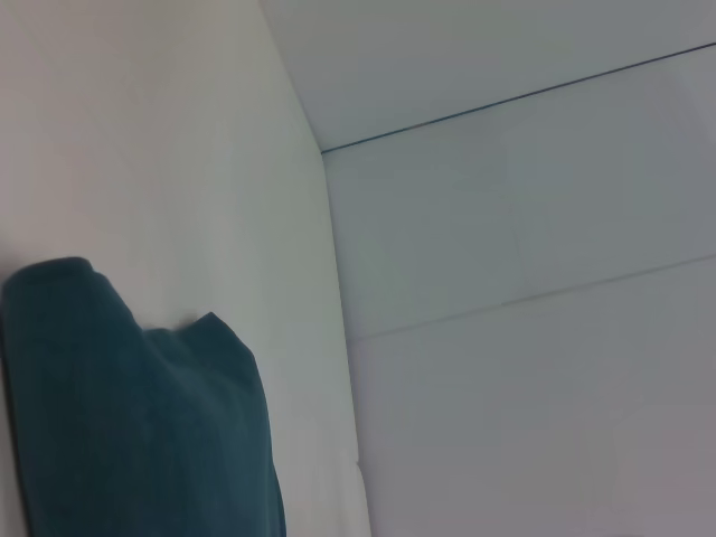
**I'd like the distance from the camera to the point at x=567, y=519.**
The point at x=567, y=519 sits about 80.9 cm away.

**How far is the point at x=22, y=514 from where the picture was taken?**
It's roughly 25.6 cm from the lens.

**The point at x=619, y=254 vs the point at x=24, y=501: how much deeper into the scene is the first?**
Something like 70.8 cm.

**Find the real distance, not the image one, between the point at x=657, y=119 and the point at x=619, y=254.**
Straight line: 26.1 cm.

